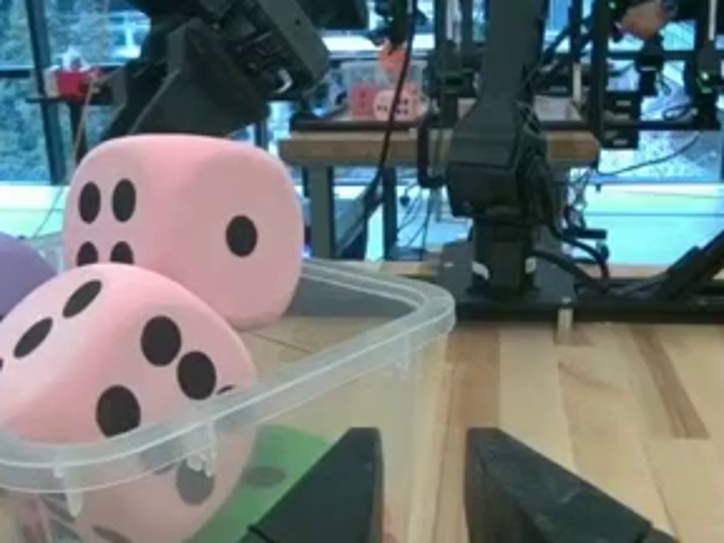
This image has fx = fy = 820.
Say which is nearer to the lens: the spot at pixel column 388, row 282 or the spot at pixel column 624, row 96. the spot at pixel column 388, row 282
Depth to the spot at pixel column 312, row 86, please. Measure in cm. 39.9cm
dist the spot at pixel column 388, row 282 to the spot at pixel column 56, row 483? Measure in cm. 17.4cm
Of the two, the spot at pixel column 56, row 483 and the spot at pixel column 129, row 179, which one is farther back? the spot at pixel column 129, row 179
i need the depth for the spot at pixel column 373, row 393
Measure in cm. 29.1cm
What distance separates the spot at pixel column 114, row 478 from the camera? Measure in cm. 20.5cm
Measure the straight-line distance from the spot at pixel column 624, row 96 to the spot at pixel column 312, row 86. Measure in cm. 207.1cm
